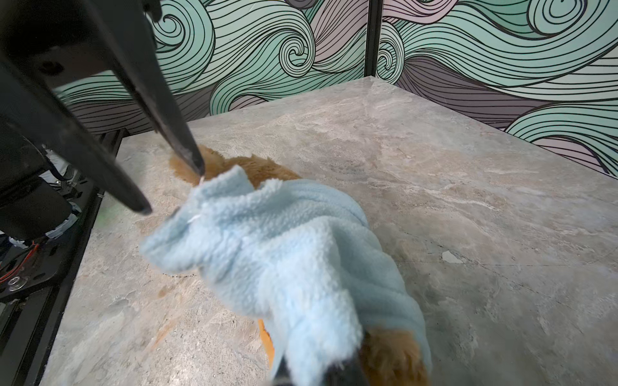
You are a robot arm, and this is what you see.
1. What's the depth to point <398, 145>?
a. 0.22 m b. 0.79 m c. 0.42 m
c
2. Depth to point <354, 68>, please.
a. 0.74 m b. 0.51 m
a
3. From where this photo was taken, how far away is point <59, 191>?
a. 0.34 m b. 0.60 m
a
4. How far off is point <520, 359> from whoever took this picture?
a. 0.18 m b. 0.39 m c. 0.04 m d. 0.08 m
a
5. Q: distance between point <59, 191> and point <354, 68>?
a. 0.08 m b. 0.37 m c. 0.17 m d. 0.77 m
d
